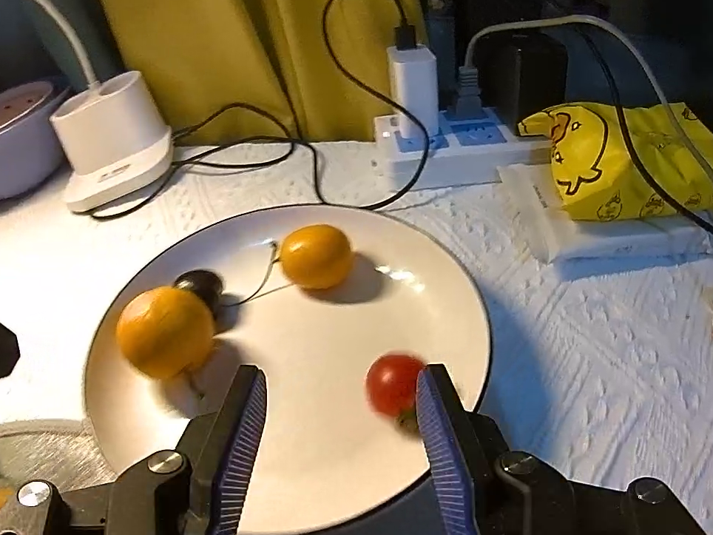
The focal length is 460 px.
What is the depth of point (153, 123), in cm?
35.5
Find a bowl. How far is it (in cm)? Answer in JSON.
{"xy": [4, 148], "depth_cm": 30.2}
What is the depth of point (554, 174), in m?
0.24
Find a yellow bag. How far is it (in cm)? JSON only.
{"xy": [599, 185], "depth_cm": 20.9}
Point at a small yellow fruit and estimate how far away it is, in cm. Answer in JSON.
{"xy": [163, 328], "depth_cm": 17.4}
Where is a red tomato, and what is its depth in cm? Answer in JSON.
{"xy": [393, 375], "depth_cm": 16.1}
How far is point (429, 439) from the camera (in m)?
0.10
